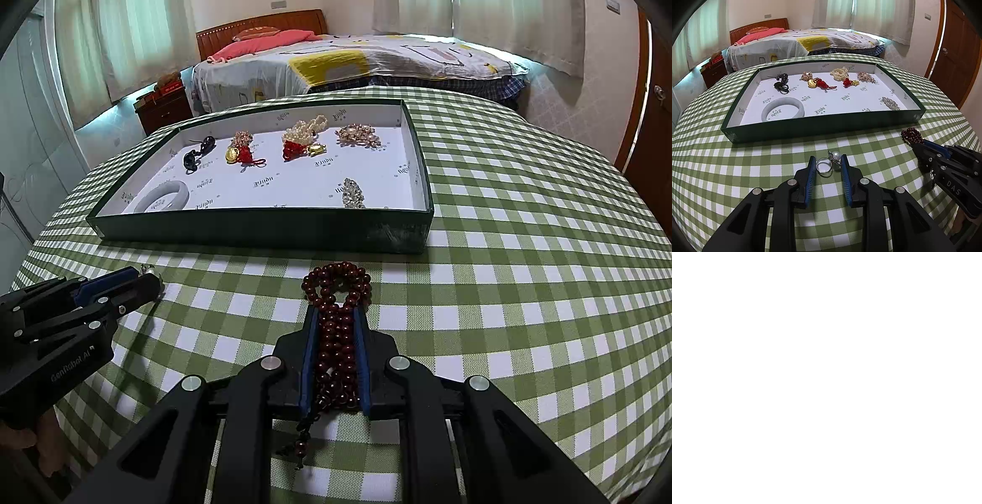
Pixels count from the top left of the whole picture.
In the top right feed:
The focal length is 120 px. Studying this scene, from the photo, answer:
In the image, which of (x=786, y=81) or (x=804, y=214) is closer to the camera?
(x=804, y=214)

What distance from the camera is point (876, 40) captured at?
1111 millimetres

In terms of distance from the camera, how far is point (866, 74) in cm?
27.0

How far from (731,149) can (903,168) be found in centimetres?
24.1

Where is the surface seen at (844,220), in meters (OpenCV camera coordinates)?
(0.015, 0.088, 0.090)

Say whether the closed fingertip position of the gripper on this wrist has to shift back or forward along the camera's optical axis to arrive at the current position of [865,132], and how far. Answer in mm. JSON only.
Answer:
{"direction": "forward", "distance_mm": 33}

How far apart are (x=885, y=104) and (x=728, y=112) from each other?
0.890ft

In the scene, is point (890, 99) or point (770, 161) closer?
point (770, 161)

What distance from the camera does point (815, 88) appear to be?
0.23 m

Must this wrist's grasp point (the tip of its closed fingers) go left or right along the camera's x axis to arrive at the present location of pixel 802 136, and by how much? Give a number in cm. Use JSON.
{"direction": "left", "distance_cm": 3.3}

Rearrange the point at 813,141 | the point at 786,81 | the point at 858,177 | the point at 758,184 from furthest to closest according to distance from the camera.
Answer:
the point at 786,81, the point at 813,141, the point at 758,184, the point at 858,177

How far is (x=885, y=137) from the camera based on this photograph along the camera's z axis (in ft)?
0.52

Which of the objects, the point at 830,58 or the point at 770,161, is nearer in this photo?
the point at 770,161

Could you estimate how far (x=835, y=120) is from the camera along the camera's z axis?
0.14 metres

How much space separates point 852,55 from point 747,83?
47.7 centimetres

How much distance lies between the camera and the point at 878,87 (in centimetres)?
25.2

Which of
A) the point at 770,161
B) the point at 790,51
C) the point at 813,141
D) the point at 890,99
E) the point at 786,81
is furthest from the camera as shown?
the point at 790,51

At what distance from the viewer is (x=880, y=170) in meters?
0.13

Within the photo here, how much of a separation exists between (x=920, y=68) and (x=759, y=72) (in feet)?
6.02

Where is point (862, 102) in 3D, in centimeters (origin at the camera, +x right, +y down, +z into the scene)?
(6.1, -5.0, 20.7)

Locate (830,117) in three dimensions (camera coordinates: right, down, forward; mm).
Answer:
(2, -13, 131)

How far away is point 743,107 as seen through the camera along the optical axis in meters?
0.17

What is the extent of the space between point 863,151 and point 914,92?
27.8 cm

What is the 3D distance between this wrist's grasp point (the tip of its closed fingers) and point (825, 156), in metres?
0.007

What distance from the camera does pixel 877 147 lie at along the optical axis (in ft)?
0.48

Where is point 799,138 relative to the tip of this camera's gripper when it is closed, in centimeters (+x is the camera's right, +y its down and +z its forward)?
(-3.7, -2.3, 2.0)

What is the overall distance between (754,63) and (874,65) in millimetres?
957
